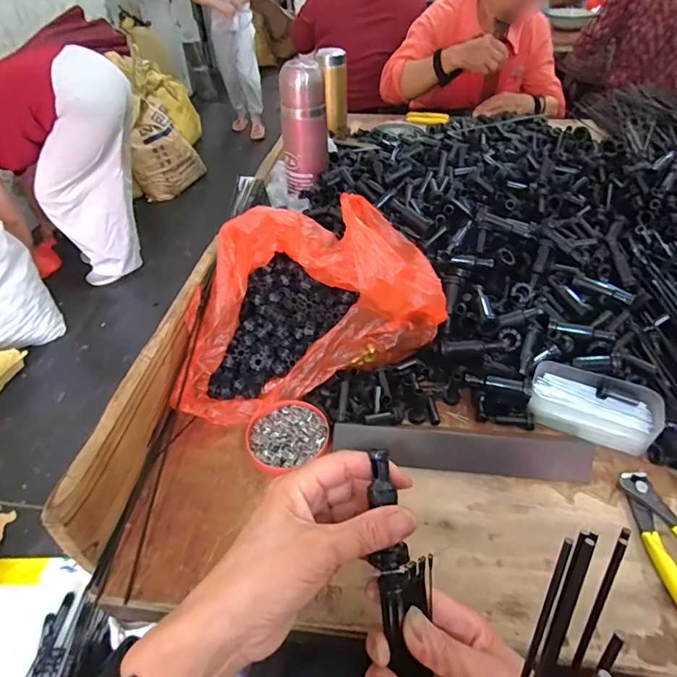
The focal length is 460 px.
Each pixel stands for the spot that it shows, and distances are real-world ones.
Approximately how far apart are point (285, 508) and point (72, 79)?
1696mm

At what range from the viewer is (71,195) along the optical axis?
1732 millimetres

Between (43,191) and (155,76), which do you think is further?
(155,76)

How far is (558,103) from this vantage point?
129.9 centimetres

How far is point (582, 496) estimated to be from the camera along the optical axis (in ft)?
1.383

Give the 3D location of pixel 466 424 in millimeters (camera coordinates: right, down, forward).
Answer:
(135, 91, 484)

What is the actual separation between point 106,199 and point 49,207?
20.1 centimetres

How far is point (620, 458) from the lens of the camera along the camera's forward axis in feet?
1.482

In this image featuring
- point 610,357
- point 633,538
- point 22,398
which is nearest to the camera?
point 633,538

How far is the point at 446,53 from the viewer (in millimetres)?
1141

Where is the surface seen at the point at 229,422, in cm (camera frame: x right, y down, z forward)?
(-11.3, 8.7, 47.8)

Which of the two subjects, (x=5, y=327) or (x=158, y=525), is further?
(x=5, y=327)

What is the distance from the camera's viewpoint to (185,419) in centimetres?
49.1

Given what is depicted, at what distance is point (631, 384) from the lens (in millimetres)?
473

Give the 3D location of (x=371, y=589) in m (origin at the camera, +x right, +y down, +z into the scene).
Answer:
(0.020, 0.151, 0.276)

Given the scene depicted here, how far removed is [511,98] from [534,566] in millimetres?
1148

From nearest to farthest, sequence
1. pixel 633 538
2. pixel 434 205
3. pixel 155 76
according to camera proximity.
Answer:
pixel 633 538, pixel 434 205, pixel 155 76

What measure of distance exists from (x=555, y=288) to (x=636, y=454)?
202 millimetres

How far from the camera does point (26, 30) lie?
7.083ft

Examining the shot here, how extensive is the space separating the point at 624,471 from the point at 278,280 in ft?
1.349

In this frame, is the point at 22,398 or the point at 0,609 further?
the point at 22,398

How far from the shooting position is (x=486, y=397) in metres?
0.488

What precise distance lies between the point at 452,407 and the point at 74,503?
0.359 metres
